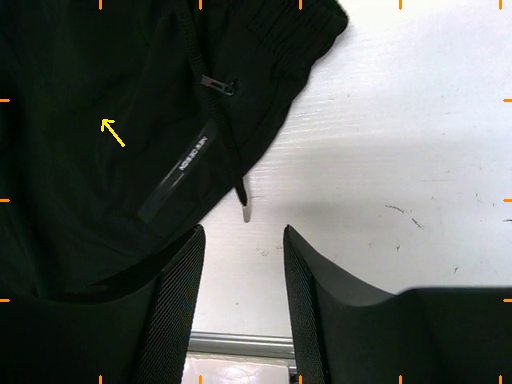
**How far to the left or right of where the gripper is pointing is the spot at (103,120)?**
The off-center distance of the spot at (103,120) from the gripper centerline is 0.118 meters to the left.

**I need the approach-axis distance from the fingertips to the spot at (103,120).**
The axial distance from the jaws to the spot at (103,120) is 0.126 meters.

